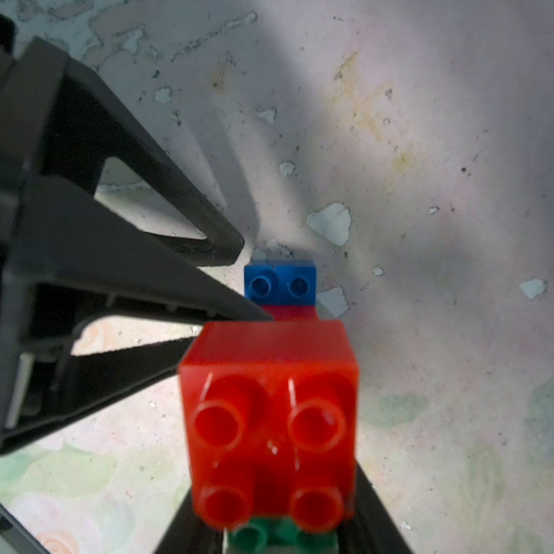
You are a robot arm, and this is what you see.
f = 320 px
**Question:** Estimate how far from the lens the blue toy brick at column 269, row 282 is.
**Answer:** The blue toy brick at column 269, row 282 is at a depth of 136 mm.

